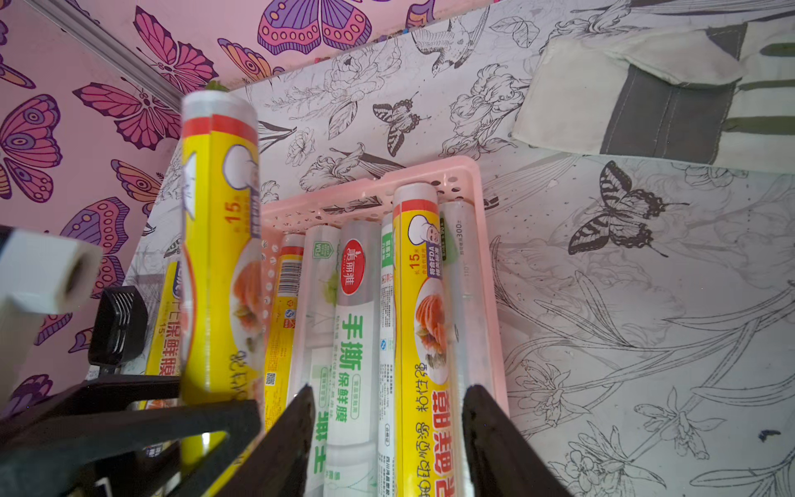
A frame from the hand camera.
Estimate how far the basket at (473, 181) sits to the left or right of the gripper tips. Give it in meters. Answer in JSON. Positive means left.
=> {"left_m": -0.063}
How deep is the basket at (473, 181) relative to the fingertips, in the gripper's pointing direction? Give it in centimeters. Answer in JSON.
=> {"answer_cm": 15.3}
